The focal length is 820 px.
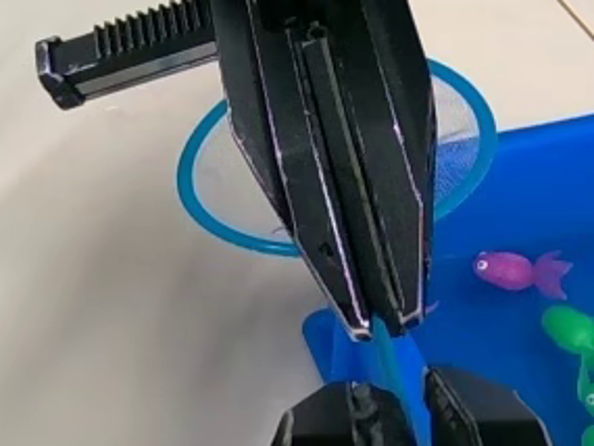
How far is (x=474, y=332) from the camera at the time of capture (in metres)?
0.28

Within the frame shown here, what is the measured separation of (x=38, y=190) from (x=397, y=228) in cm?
27.6

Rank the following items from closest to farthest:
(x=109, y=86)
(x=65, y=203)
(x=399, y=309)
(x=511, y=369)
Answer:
(x=399, y=309)
(x=109, y=86)
(x=511, y=369)
(x=65, y=203)

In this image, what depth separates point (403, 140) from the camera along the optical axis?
128 millimetres

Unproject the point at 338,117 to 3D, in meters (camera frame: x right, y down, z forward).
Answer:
(0.007, -0.016, 0.133)

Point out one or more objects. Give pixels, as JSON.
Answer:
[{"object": "small blue net", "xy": [463, 165]}]

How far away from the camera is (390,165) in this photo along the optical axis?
4.98 inches

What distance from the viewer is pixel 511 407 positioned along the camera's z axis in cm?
7.5

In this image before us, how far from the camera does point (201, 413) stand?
0.27m

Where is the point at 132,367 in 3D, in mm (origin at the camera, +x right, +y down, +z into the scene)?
(-59, 52, 291)

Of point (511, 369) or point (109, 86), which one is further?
point (511, 369)

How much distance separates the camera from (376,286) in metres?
0.12

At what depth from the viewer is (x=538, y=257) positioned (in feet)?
0.99

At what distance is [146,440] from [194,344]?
0.04 metres

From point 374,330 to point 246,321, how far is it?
184mm

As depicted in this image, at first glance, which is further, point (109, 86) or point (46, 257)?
point (46, 257)

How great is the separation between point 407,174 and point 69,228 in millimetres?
248

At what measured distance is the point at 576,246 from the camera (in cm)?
30.6
